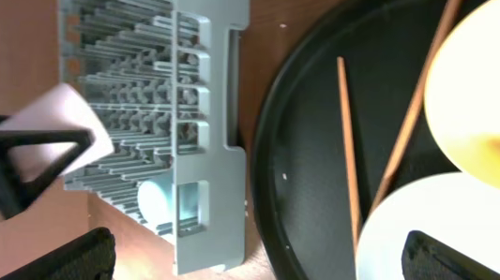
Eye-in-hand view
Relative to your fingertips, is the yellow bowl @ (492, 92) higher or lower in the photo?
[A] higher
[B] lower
[A]
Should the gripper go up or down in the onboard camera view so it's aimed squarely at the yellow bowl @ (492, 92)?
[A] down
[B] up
[B]
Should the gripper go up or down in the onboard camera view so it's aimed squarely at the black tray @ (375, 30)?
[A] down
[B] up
[B]
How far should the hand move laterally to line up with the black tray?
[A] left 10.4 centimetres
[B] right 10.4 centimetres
[B]
